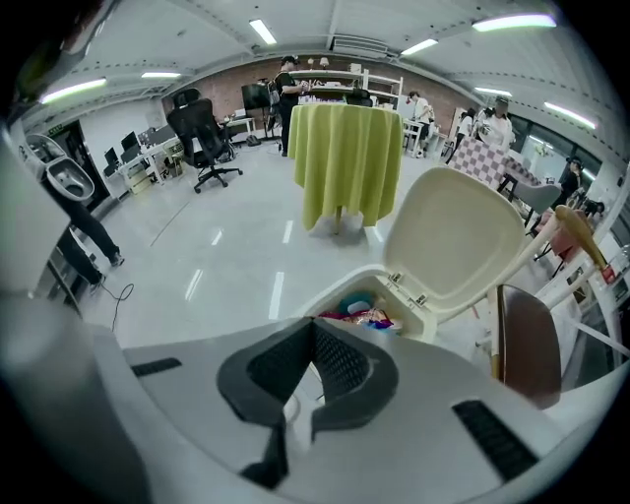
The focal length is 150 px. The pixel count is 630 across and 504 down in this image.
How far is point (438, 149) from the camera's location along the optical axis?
11.151ft

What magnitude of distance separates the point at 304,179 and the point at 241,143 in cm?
484.1

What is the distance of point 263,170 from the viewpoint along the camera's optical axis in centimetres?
185.0

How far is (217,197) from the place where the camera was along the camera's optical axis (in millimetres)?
1366

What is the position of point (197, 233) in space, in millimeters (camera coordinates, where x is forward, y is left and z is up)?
(968, 942, 93)

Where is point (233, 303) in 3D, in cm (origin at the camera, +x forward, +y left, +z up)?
(63.3, 40.6, -28.2)

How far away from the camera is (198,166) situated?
1287mm

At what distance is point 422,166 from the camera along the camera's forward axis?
230.9 cm

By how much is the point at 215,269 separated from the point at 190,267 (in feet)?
0.649

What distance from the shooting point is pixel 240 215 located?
3.683 ft

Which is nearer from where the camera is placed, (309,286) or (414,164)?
(309,286)

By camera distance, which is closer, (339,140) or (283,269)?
(339,140)

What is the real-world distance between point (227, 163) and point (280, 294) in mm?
2793

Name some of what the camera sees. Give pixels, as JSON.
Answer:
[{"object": "bin", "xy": [413, 317]}]

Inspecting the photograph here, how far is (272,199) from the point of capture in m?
1.287

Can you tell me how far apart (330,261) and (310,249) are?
14.3 cm

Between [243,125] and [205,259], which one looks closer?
[205,259]

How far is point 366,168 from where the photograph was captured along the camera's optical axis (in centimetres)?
63.6
